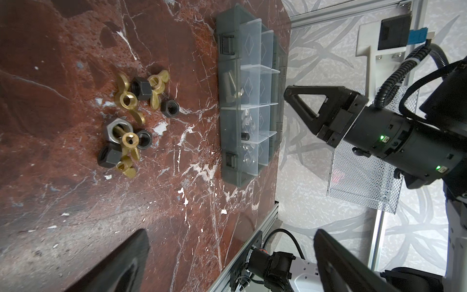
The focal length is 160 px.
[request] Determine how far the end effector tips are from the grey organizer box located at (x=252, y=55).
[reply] About 31.0 centimeters
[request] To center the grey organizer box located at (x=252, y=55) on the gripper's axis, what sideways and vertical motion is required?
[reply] Right 3.9 centimeters and up 9.1 centimeters
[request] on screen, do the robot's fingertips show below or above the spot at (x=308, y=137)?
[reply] Below
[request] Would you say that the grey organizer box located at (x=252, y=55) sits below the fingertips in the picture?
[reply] No
